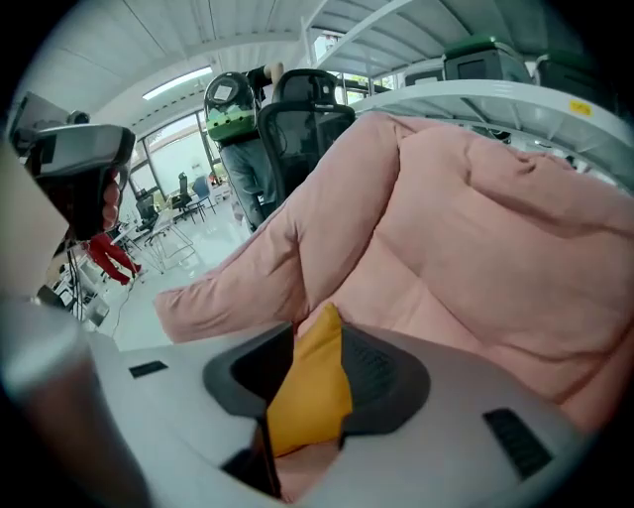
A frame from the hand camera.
The direct distance between the surface at column 390, row 175 and the surface at column 375, row 157 works out to 4.0 cm.
From the surface at column 362, row 145 to the surface at column 301, row 126 it is 46.2 cm.
The surface at column 375, row 157 has a depth from the camera of 21.6 cm.
